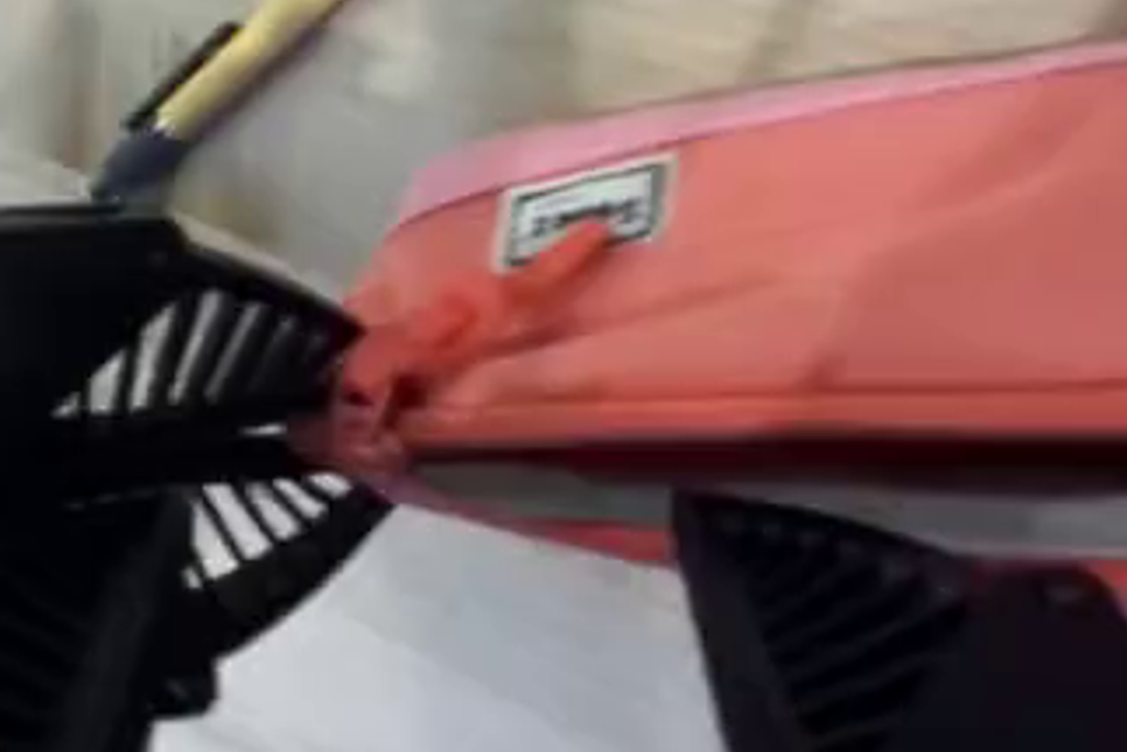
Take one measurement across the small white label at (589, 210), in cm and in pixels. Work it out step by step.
Actual span ≈ 3.4 cm
Edge pixels: (498, 229), (670, 194)
Span in the image = √((670 − 498)² + (229 − 194)²) = 176 px
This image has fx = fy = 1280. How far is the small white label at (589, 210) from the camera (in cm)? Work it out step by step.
Depth = focal length × actual span ÷ span in the image = 1280 × 3.4 ÷ 176 = 24.7 cm
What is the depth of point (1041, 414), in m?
0.171
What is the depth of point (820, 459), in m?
0.202
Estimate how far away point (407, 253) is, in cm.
26.7
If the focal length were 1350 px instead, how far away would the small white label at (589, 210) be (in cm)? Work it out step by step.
Depth = focal length × actual span ÷ span in the image = 1350 × 3.4 ÷ 176 = 26.1 cm
